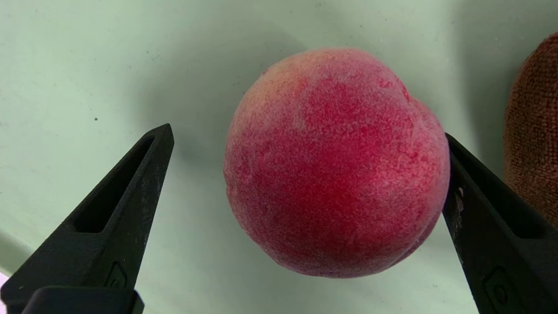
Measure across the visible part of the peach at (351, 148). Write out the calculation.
Actual size ≈ 5.6 cm
Endpoints: (255, 242), (408, 94)
Size in the image = √((408 − 255)² + (242 − 94)²) = 213 px
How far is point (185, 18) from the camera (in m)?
0.135
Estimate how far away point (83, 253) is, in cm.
6.6
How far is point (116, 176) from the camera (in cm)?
8.9
